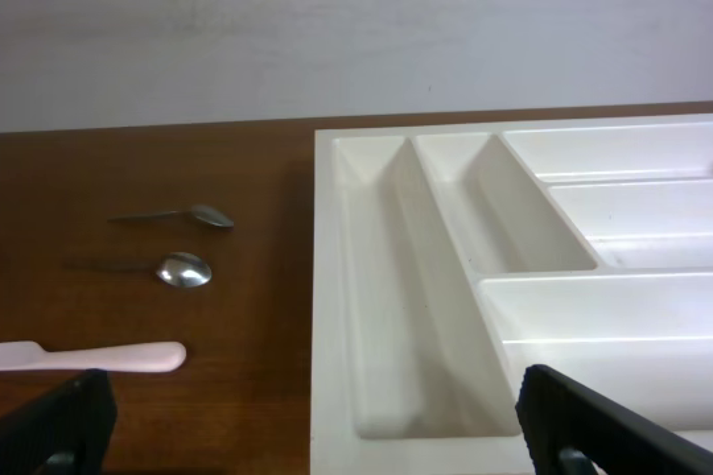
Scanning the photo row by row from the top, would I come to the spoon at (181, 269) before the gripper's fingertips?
Yes.
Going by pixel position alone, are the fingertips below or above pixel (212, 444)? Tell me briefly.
In the shot, the fingertips are above pixel (212, 444).
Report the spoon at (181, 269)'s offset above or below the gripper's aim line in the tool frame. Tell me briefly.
Move the gripper 93 mm down.
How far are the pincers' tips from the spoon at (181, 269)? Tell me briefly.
It's 255 mm.
